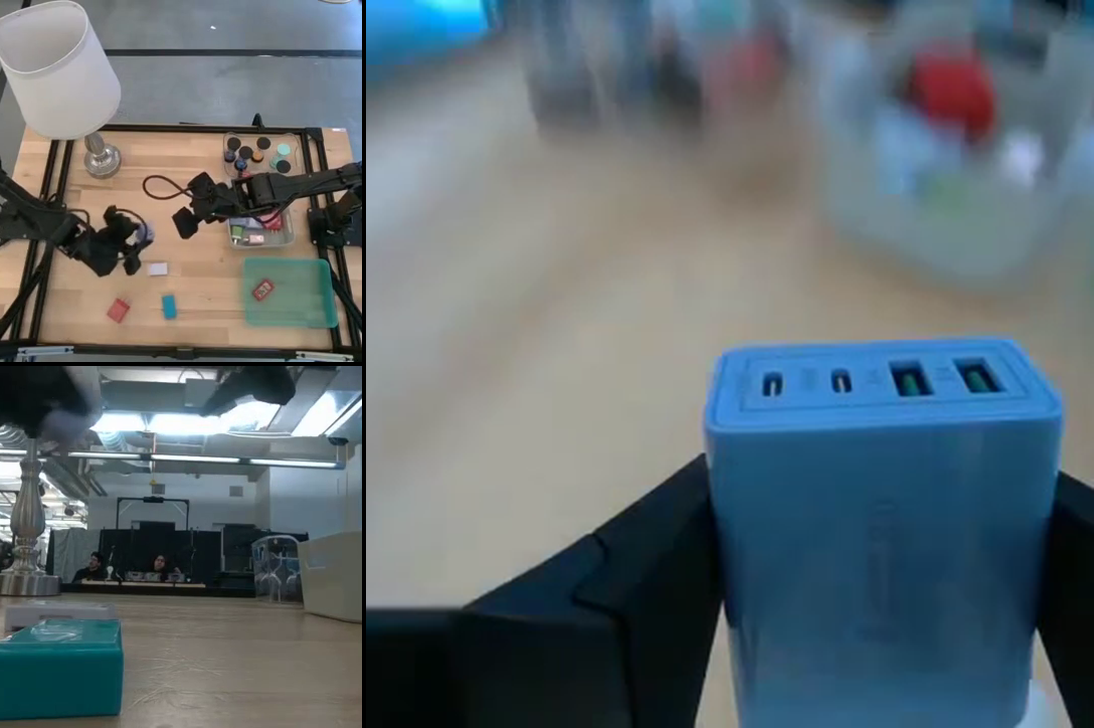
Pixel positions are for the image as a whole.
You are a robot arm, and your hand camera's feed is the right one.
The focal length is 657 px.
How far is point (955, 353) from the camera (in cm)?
9.5
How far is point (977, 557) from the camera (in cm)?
8.5
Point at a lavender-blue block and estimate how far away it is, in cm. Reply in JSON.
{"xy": [884, 506], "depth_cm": 8.2}
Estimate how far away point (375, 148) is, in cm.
39.3
